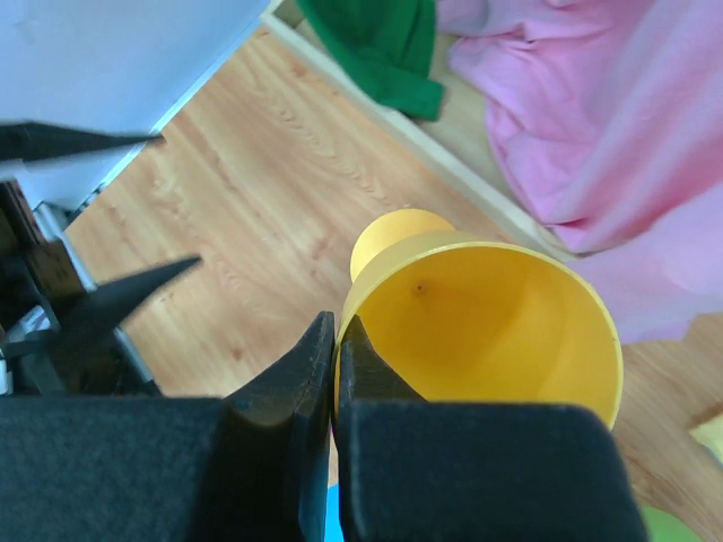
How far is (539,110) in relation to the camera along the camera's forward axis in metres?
0.476

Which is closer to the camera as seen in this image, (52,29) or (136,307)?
(136,307)

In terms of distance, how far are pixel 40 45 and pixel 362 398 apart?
2.211 feet

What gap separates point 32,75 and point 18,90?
28mm

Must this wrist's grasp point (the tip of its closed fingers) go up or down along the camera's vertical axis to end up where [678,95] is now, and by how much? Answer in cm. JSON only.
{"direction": "up", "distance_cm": 9.7}

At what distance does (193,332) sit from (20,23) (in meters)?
0.417

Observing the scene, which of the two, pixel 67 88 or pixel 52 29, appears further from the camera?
pixel 67 88

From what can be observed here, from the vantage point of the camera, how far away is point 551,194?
1.450 feet

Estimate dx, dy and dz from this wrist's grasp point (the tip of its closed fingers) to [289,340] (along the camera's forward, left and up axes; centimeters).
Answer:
(39.0, 7.7, -6.9)

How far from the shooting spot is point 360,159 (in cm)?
55.5

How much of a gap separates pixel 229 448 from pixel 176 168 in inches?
26.25

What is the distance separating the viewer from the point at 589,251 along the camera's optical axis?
0.373 metres

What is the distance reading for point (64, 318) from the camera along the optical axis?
0.250 m

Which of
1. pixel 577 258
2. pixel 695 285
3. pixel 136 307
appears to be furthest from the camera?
pixel 577 258

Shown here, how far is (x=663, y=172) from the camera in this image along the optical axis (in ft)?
0.723

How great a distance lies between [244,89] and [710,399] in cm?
66.0

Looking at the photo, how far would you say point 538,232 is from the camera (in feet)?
1.409

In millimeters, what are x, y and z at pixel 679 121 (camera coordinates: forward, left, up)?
(200, -148, 67)

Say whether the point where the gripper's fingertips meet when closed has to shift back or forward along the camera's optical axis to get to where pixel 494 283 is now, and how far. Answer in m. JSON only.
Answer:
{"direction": "forward", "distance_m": 0.026}

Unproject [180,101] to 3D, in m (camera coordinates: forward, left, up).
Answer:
(0.697, 0.284, 0.267)

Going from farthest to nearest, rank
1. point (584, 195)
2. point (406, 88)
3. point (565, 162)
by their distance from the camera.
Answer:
1. point (406, 88)
2. point (565, 162)
3. point (584, 195)

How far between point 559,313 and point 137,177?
66.4 cm

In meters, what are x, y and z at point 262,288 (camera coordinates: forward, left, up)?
(0.562, 0.122, -0.026)

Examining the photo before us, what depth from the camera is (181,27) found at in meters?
0.634

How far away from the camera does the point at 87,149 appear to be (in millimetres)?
237

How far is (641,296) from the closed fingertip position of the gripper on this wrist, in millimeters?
129

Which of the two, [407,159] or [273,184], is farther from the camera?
[273,184]
